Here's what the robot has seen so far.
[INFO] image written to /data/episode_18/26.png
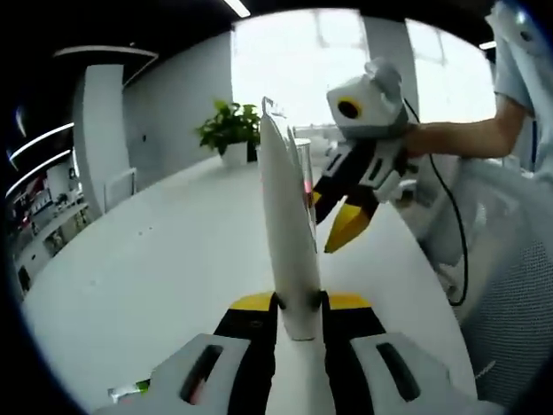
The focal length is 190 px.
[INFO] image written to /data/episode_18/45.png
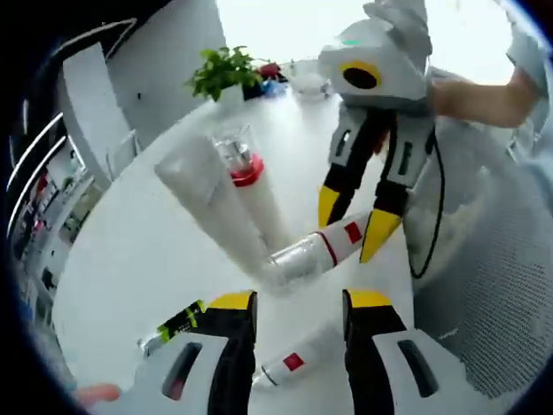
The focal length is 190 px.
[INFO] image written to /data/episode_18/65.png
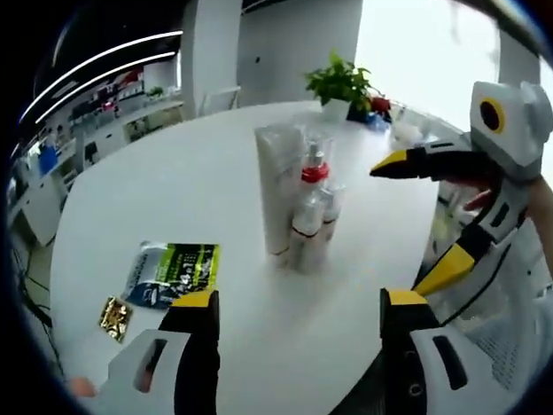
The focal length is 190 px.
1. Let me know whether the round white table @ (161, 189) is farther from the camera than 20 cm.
Yes
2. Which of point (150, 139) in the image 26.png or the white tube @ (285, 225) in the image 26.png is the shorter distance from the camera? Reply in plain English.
Weighing point (150, 139) in the image 26.png against the white tube @ (285, 225) in the image 26.png for camera distance, the nearer is the white tube @ (285, 225) in the image 26.png.
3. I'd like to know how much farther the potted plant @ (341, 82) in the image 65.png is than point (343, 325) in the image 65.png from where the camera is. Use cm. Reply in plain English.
Subtracting the depth of point (343, 325) in the image 65.png from that of the potted plant @ (341, 82) in the image 65.png gives 57 cm.
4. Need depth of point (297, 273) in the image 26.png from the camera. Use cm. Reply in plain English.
Point (297, 273) in the image 26.png has a depth from the camera of 9 cm.
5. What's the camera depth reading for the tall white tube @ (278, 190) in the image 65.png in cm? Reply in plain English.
The distance from the camera to the tall white tube @ (278, 190) in the image 65.png comes out to 17 cm.
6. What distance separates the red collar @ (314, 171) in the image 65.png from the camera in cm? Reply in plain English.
The camera depth at the red collar @ (314, 171) in the image 65.png is 20 cm.
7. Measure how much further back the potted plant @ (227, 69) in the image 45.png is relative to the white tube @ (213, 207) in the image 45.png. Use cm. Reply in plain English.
The additional distance from the camera to the potted plant @ (227, 69) in the image 45.png, beyond the white tube @ (213, 207) in the image 45.png, is 57 cm.
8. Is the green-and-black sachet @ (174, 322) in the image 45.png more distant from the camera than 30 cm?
No
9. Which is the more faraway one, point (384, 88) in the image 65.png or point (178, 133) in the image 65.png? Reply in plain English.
Of point (384, 88) in the image 65.png and point (178, 133) in the image 65.png, the more remote from the camera is point (384, 88) in the image 65.png.
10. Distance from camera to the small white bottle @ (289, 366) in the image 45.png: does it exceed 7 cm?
Yes
